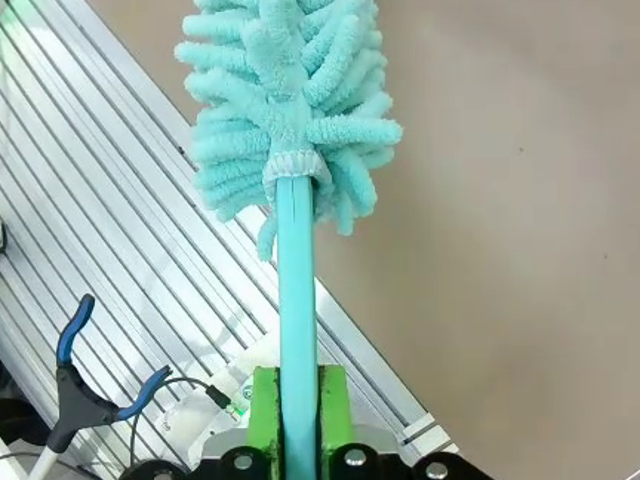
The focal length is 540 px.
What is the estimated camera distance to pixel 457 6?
361 mm

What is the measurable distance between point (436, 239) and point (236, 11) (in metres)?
0.278

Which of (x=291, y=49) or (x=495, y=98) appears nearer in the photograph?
(x=291, y=49)

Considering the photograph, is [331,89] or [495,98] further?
[495,98]

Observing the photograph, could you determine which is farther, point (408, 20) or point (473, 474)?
point (408, 20)

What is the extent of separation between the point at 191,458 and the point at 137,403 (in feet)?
0.547

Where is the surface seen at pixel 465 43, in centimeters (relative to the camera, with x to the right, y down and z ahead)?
(10.9, -14.2, 36.4)

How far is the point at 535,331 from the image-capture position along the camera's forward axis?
382 millimetres

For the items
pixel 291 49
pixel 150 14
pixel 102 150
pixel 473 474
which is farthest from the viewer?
pixel 102 150

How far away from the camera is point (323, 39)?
0.434ft

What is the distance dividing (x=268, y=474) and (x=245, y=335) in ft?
1.628

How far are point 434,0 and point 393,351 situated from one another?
26.8 cm

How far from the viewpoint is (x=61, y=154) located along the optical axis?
606mm

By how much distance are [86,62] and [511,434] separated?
23.84 inches

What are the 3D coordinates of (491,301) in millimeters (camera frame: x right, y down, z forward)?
(129, 46, 387)

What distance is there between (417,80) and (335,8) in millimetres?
255

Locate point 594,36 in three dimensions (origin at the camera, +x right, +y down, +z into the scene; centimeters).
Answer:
(20.6, -14.9, 34.1)

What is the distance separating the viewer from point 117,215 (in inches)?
23.61

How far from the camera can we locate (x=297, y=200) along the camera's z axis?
13.0cm

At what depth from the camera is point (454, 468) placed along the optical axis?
0.099 metres

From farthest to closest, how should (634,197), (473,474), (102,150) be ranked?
(102,150) → (634,197) → (473,474)

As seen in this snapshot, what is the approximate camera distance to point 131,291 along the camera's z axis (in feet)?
1.999

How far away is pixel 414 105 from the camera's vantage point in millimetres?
379
